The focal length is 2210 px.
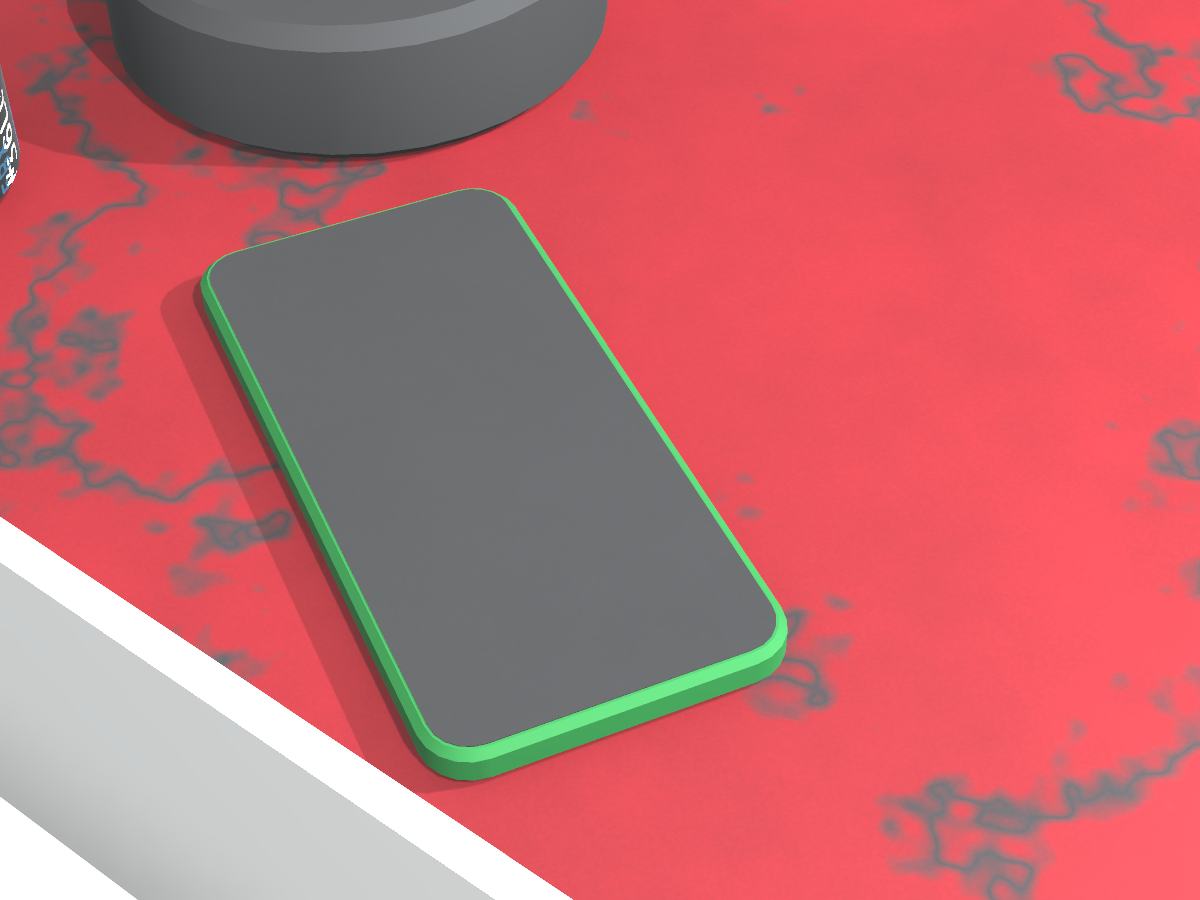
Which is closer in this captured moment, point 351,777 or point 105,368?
point 351,777

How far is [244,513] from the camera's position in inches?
16.38

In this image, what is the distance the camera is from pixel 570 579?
0.393 m

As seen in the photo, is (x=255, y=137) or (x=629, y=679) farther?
(x=255, y=137)

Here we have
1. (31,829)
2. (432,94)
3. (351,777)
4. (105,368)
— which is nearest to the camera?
(351,777)

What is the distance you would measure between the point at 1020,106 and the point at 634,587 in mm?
178

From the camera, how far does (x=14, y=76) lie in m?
0.514

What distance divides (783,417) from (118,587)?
13.1 cm

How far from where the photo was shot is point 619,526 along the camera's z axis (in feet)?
1.320

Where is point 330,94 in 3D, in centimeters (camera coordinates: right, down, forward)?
(-5.8, -7.6, 47.5)

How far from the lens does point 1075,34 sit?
526 millimetres

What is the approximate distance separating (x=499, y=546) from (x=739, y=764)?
6.0 centimetres

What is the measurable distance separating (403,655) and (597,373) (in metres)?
0.078

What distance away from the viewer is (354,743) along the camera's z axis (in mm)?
378

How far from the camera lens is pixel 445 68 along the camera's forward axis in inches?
18.78

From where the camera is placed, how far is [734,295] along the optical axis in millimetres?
460

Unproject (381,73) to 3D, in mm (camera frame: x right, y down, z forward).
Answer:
(-47, -80, 473)

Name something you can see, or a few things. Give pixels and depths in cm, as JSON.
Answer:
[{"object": "phone", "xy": [487, 484], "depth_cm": 41.0}]
